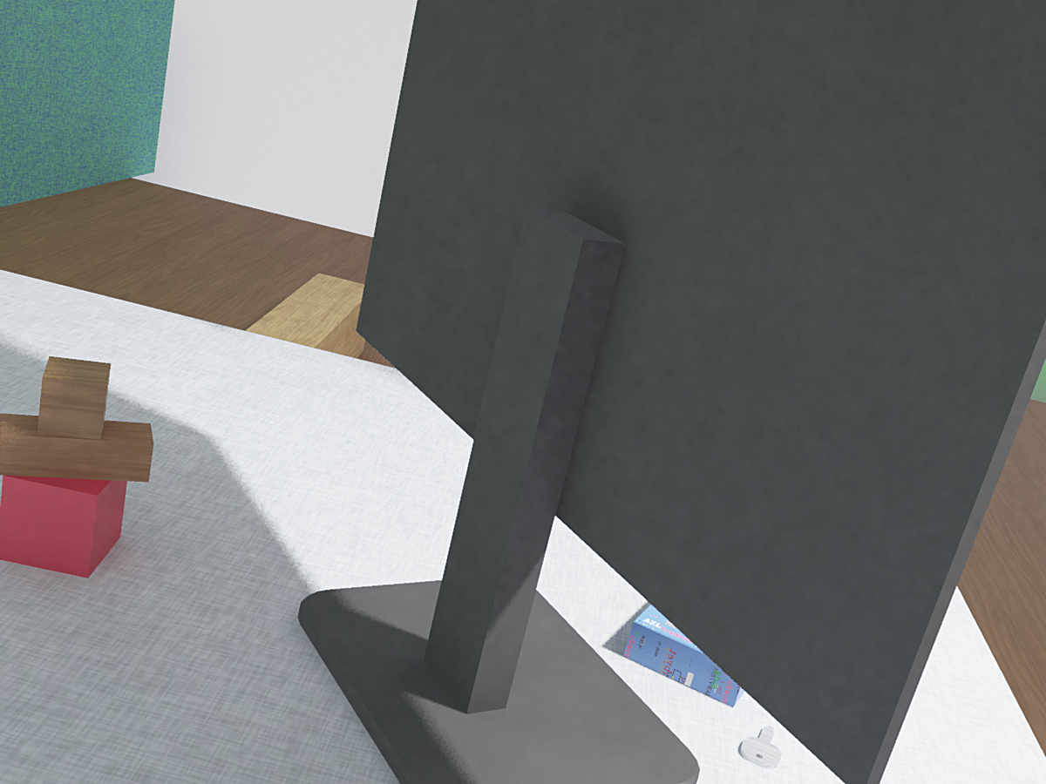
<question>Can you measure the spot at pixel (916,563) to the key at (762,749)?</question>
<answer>distance from the spot at pixel (916,563) to the key at (762,749) is roughly 30.2 cm</answer>
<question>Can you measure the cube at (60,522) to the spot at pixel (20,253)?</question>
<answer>distance from the cube at (60,522) to the spot at pixel (20,253) is roughly 336.1 cm</answer>
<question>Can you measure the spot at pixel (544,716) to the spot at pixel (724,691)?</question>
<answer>distance from the spot at pixel (544,716) to the spot at pixel (724,691) is roughly 13.3 cm</answer>
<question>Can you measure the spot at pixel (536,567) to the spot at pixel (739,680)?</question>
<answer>distance from the spot at pixel (536,567) to the spot at pixel (739,680) is roughly 15.4 cm</answer>
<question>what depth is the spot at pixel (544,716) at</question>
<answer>The distance from the camera to the spot at pixel (544,716) comes out to 66.1 cm.</answer>
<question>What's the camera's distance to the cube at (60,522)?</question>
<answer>The camera is separated from the cube at (60,522) by 69.5 cm.</answer>
